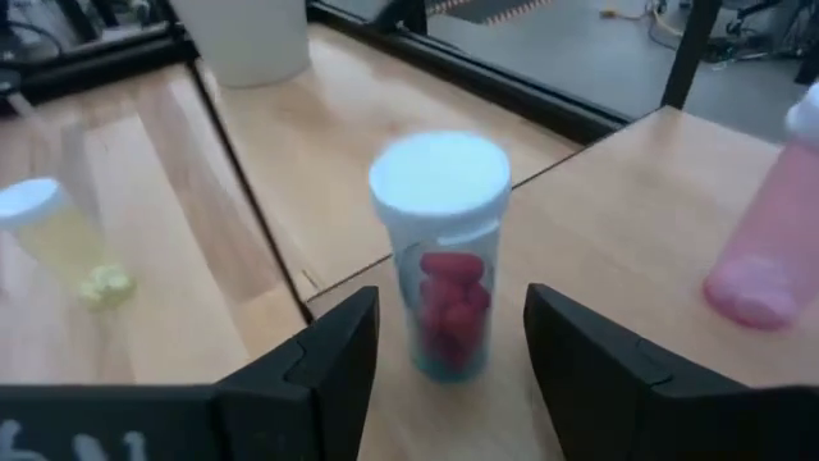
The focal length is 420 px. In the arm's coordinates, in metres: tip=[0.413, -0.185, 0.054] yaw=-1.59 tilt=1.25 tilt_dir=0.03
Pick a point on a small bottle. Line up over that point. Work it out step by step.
Small bottle: pixel (439, 256)
Spot straight below the gripper: (456, 304)
Error right in the picture ~ -0.002 m
Error up in the picture ~ -0.015 m (measured parallel to the ground, though from here the point appears above the landing spot)
Picture right, in the arm's axes = (cos(yaw), sin(yaw)) = (cos(-1.59), sin(-1.59)) = (-0.019, -1.000)
Picture up, in the arm's axes = (-sin(yaw), cos(yaw)) = (1.000, -0.019)
Move = error right * picture right + error up * picture up = -0.002 * (-0.019, -1.000) + (-0.015) * (1.000, -0.019) = (-0.015, 0.002) m
Target = tip + move = (0.413, -0.185) + (-0.015, 0.002) = (0.398, -0.183) m
Distance to move = sqrt((-0.015)**2 + 0.002**2) = 0.015 m
Lined up already (within 0.02 m)? 0.015 < 0.02, so yes
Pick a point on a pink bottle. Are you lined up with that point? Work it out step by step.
Pink bottle: pixel (768, 243)
Spot straight below the gripper: (456, 304)
Error right in the picture ~ 0.079 m
Error up in the picture ~ 0.006 m
Picture right, in the arm's axes = (cos(yaw), sin(yaw)) = (cos(-1.59), sin(-1.59)) = (-0.019, -1.000)
Picture up, in the arm's axes = (-sin(yaw), cos(yaw)) = (1.000, -0.019)
Move = error right * picture right + error up * picture up = 0.079 * (-0.019, -1.000) + 0.006 * (1.000, -0.019) = (0.004, -0.079) m
Target = tip + move = (0.413, -0.185) + (0.004, -0.079) = (0.417, -0.264) m
Distance to move = sqrt(0.004**2 + (-0.079)**2) = 0.079 m
Lined up (within 0.02 m)? 0.079 >= 0.02, so no
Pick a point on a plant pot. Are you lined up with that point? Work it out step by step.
Plant pot: pixel (243, 37)
Spot straight below the gripper: (456, 304)
Error right in the picture ~ -0.160 m
Error up in the picture ~ 0.308 m
Picture right, in the arm's axes = (cos(yaw), sin(yaw)) = (cos(-1.59), sin(-1.59)) = (-0.019, -1.000)
Picture up, in the arm's axes = (-sin(yaw), cos(yaw)) = (1.000, -0.019)
Move = error right * picture right + error up * picture up = -0.160 * (-0.019, -1.000) + 0.308 * (1.000, -0.019) = (0.311, 0.154) m
Target = tip + move = (0.413, -0.185) + (0.311, 0.154) = (0.724, -0.031) m
Distance to move = sqrt(0.311**2 + 0.154**2) = 0.347 m
Lined up (within 0.02 m)? 0.347 >= 0.02, so no
